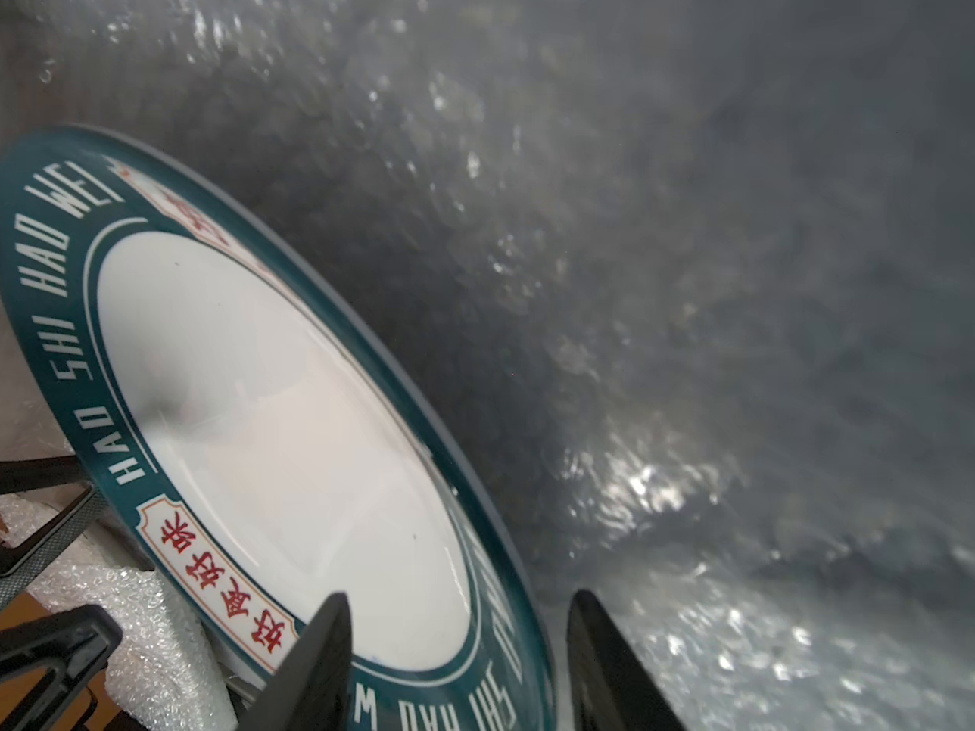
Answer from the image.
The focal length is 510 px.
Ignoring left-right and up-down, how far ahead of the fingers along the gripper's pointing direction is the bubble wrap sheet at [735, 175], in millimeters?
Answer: Approximately 6 millimeters
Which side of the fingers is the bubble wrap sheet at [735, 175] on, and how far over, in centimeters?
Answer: Right: 3.5 centimeters
